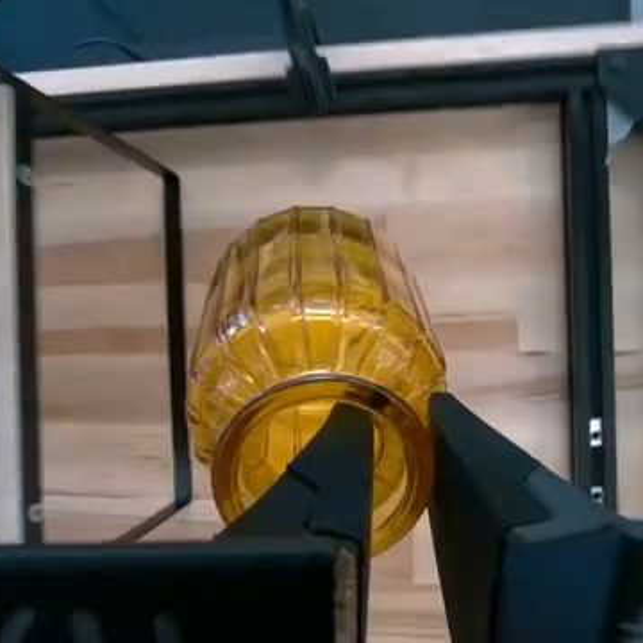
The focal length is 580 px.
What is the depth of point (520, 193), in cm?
33.3
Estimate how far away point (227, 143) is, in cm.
35.9
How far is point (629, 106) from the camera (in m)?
0.308
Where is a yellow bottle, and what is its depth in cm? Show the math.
Position in the image: (317, 338)
Edges: (195, 347), (428, 396)
Span in the image = sqrt((428 - 195)**2 + (396 - 347)**2) = 238 px
Real span ~ 4.4 cm
Distance = focal length * real span / span in the image = 580 * 4.4 / 238 = 10.7 cm
